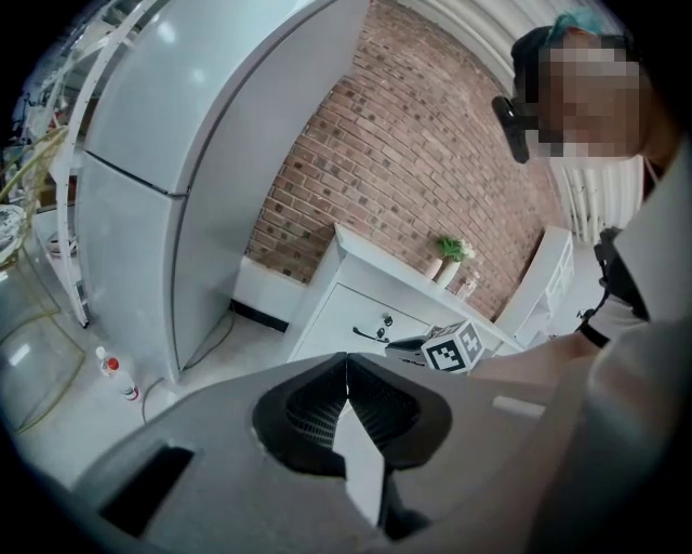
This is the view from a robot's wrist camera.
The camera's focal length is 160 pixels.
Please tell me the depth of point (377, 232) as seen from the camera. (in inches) about 33.9 inches
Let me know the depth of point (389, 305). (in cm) about 37.3 centimetres
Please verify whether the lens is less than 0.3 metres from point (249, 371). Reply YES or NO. NO
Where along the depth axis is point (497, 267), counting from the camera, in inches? about 42.3 inches
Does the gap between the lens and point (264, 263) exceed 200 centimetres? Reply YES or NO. NO
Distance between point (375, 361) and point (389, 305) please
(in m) about 0.295 metres
